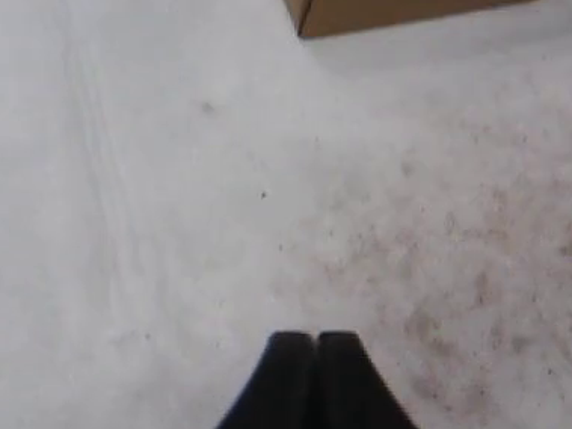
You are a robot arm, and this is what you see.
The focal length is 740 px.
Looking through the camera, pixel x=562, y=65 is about 16.1 inches away.
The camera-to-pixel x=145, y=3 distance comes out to 15.1 inches.
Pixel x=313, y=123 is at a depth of 14.5 inches.
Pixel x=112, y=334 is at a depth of 12.3 inches.
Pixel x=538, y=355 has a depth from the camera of 13.2 inches.
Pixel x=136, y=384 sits 12.0 inches from the camera.
